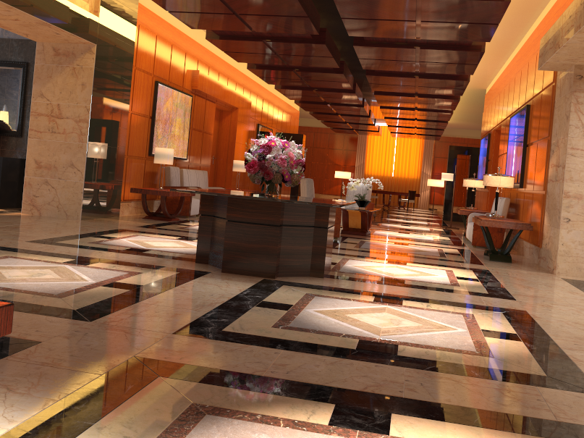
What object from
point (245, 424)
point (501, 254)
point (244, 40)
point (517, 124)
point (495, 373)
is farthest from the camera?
point (517, 124)

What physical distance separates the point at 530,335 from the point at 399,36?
6.39 m

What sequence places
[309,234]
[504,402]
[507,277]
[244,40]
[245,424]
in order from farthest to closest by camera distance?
[244,40]
[507,277]
[309,234]
[504,402]
[245,424]

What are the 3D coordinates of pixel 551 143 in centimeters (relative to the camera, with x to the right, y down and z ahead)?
(376, -110, 930)

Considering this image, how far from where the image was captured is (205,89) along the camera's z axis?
576 inches

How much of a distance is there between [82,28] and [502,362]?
792cm

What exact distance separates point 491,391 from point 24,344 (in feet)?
7.58

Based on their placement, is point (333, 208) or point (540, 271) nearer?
point (333, 208)

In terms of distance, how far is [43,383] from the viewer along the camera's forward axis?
2.71 meters

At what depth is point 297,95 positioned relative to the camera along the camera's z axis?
58.5 feet

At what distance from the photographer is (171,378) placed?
292 cm

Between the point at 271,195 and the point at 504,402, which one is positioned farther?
the point at 271,195

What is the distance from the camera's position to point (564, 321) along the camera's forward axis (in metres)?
5.19

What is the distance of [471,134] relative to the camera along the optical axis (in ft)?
106

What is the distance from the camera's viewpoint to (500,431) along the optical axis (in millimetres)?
2664

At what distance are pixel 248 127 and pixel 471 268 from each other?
37.8ft

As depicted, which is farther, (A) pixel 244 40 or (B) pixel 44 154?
(A) pixel 244 40

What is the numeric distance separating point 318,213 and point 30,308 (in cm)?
303

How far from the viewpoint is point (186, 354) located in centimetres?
332

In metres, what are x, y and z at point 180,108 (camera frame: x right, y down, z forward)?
(-2.38, -2.34, 13.52)

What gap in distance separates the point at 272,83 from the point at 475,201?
7.57 metres

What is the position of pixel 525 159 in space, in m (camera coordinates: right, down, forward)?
(4.04, -1.03, 11.11)

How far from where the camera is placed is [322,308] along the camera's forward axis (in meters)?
4.84
